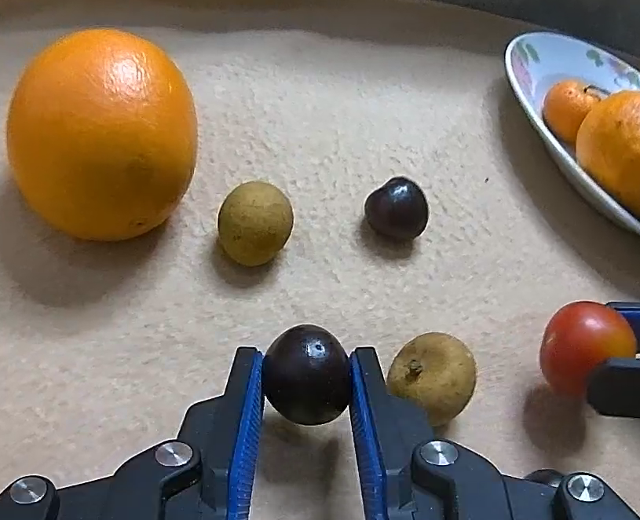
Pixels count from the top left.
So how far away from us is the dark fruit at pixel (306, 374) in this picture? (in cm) Approximately 11.1 centimetres.
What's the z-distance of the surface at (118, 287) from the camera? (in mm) I'd say 142 millimetres.
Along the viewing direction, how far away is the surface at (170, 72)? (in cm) Maybe 13.8 centimetres.
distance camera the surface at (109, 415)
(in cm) Close to 11.9 centimetres.
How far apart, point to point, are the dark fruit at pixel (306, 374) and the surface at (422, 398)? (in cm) It comes to 3.5 centimetres.
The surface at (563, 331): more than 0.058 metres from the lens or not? yep
